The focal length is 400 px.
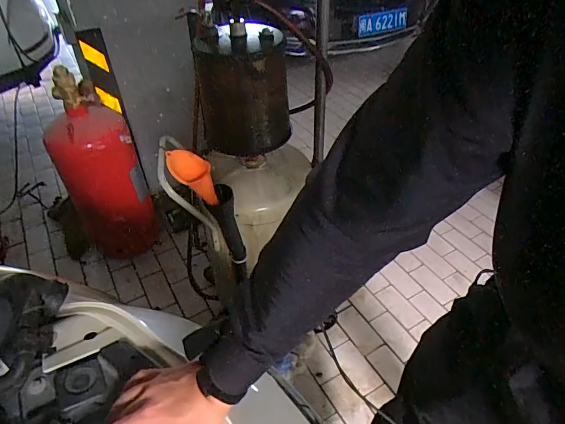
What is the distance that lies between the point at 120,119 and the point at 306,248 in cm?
147.4

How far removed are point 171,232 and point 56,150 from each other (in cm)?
62.0

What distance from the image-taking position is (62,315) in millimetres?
640

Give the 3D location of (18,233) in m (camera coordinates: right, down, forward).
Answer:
(-1.241, 0.100, 1.862)

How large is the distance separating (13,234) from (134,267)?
23.20 inches

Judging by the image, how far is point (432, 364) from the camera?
2.185 ft

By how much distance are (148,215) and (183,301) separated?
0.438m

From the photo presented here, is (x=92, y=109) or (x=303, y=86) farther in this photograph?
(x=92, y=109)

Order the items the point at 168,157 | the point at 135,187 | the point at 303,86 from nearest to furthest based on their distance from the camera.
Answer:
1. the point at 168,157
2. the point at 303,86
3. the point at 135,187

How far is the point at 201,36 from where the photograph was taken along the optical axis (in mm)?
978

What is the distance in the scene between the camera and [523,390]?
468 mm

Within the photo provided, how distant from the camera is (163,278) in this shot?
184.8 centimetres

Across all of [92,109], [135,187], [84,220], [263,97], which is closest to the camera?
[263,97]

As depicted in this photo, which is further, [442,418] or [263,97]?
[263,97]

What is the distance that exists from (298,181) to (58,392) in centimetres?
82.5

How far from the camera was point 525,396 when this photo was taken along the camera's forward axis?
0.465 m

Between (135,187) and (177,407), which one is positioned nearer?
(177,407)

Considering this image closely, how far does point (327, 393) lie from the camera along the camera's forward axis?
1379 millimetres

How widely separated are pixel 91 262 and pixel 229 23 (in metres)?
1.281

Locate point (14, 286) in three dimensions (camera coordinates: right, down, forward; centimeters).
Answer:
(-39.7, 11.0, 58.8)

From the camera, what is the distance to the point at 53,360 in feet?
1.888

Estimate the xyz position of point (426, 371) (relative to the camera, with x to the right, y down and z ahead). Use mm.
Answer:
(247, 273, 680)

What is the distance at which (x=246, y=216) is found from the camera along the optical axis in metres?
1.116
